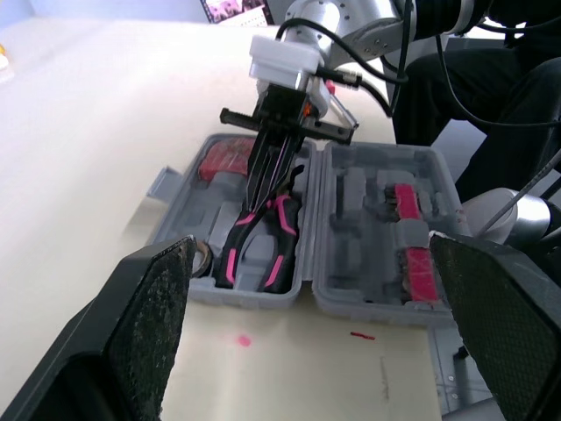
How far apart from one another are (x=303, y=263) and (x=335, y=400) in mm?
88

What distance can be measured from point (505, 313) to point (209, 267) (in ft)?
0.700

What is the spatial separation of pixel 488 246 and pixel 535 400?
31 mm

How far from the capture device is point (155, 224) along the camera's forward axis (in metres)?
0.307

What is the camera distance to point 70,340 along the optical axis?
57 mm

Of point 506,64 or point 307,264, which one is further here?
point 506,64

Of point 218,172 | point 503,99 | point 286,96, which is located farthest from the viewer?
point 503,99

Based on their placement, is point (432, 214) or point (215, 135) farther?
point (215, 135)

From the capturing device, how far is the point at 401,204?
0.292 meters

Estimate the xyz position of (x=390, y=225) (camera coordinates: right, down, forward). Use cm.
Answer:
(8.7, 1.4, 28.4)

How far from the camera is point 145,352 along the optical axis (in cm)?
6.7

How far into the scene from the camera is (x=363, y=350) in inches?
8.86

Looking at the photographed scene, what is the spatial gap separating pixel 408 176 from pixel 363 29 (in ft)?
0.437

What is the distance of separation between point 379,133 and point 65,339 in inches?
15.10

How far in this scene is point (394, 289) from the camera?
0.240m

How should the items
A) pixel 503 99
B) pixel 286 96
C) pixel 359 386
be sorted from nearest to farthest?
pixel 359 386
pixel 286 96
pixel 503 99

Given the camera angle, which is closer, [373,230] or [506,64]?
[373,230]

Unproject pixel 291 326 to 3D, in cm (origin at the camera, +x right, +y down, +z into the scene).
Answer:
(0.5, 8.0, 23.7)

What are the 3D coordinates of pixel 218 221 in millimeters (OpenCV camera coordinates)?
(-54, 10, 290)

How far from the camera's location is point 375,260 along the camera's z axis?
259 millimetres

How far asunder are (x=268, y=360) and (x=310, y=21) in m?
0.248

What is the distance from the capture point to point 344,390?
208 mm

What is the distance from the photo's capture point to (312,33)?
273mm
